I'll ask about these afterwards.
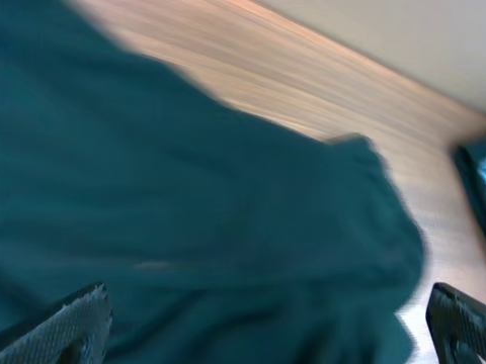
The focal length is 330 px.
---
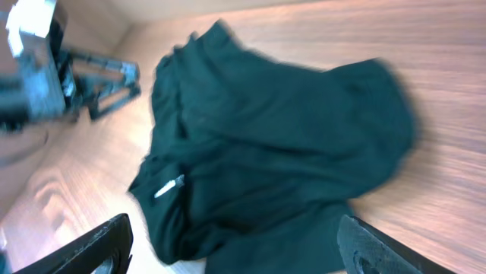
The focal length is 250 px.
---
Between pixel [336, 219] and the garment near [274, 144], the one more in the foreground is pixel [336, 219].
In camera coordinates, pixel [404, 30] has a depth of 0.342 metres.
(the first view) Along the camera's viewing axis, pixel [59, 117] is 0.247 metres out.
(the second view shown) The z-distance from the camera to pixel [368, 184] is 0.274 metres.
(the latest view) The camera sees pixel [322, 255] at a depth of 0.268 metres.
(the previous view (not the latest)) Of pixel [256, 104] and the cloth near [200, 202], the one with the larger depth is pixel [256, 104].
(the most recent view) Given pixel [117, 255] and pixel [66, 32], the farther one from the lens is pixel [66, 32].
